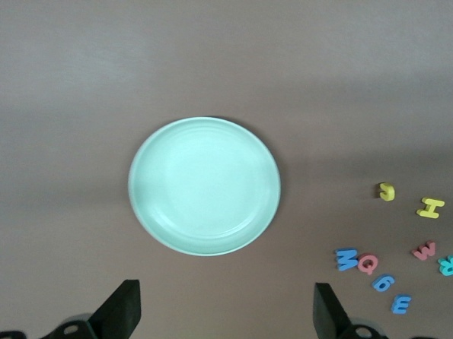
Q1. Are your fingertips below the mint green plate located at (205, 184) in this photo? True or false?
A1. True.

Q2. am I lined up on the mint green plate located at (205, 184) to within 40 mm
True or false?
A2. False.

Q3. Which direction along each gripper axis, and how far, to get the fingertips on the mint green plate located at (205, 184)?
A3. Left 47 mm, then up 42 mm, then forward 257 mm.

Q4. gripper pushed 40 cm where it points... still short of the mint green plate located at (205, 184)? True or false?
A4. False.

